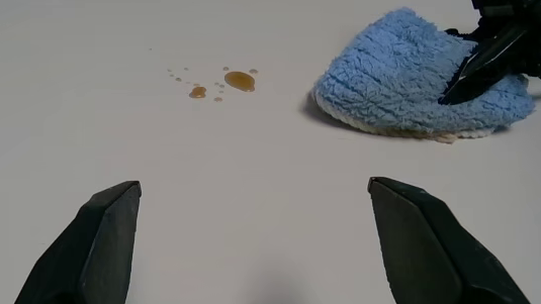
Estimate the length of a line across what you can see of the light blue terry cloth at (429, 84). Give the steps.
True size ≈ 8.3 cm
Opposite edges: (403, 136), (455, 36)
Size in pixels = √((455 - 403)² + (136 - 36)²) = 113 px
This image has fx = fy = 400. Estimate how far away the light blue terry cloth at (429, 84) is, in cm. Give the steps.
Depth = focal length · true size / size in pixels = 400 · 8.3 / 113 = 29.4 cm
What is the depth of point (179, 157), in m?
0.258
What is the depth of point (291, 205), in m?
0.235
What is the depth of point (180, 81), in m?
0.327
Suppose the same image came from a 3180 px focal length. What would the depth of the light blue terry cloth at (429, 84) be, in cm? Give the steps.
Depth = focal length · true size / size in pixels = 3180 · 8.3 / 113 = 233.6 cm
